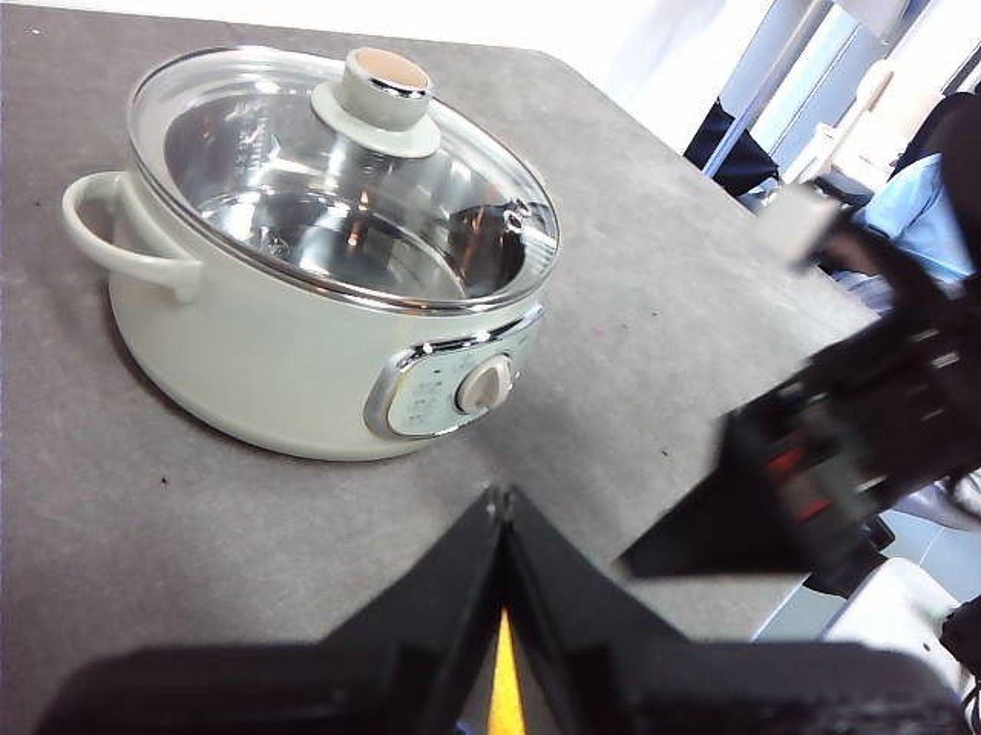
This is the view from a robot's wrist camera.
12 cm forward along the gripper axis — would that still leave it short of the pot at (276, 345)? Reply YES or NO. YES
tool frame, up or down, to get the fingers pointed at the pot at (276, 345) Down
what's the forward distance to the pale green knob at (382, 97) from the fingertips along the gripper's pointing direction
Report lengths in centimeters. 26.6 cm
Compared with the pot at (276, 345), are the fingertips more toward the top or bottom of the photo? Bottom
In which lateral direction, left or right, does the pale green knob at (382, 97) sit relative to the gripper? Left
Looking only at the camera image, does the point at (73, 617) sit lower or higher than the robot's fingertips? Lower
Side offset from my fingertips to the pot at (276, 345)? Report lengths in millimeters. Left by 107 mm
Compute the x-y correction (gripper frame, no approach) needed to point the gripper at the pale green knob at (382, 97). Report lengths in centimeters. Left by 6.0 cm, then up by 7.6 cm
